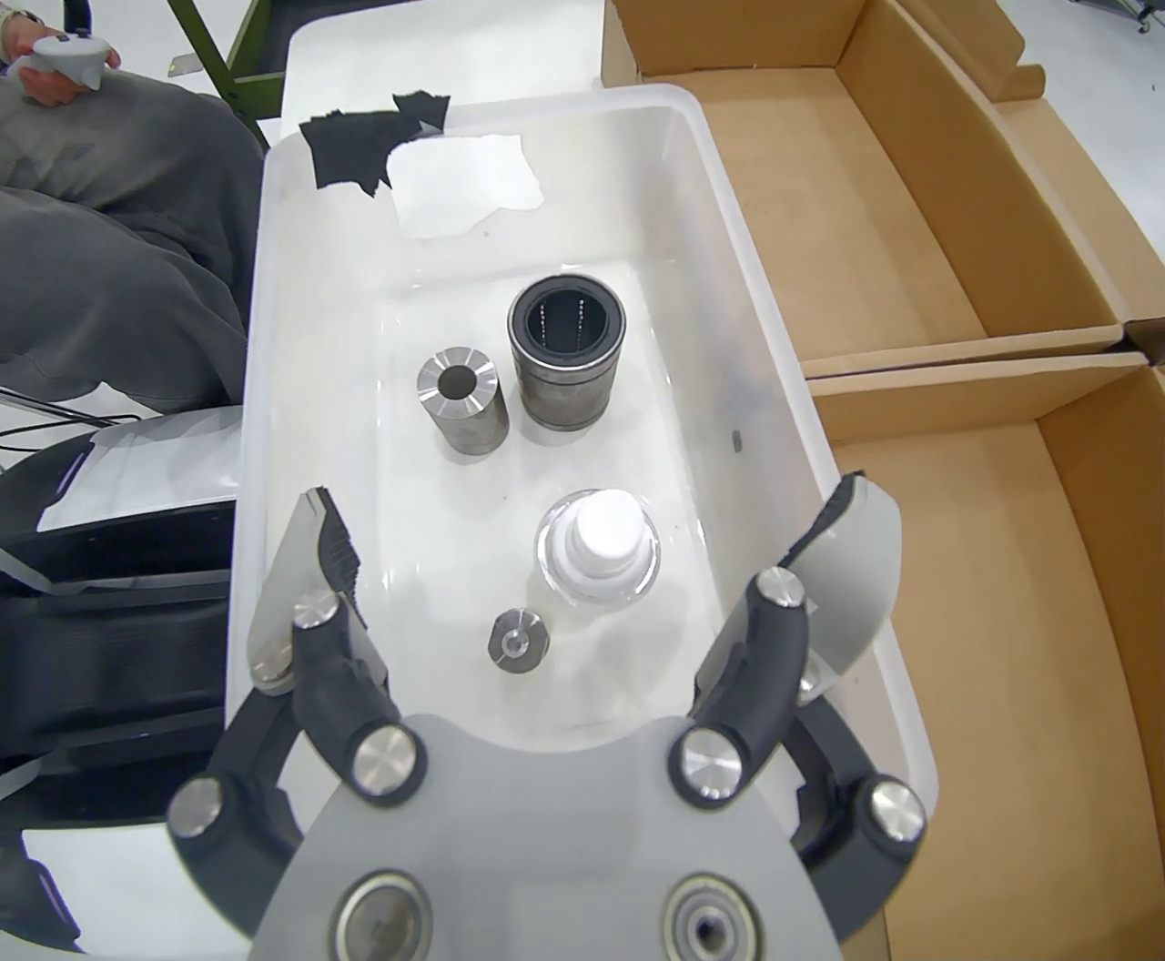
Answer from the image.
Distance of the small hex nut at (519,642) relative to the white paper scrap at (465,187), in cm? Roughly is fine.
22 centimetres

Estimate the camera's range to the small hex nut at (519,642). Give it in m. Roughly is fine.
0.17 metres

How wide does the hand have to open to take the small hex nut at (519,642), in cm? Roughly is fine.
2 centimetres

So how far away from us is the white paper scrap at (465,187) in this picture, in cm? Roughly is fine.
22 centimetres

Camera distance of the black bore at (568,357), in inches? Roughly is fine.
7 inches

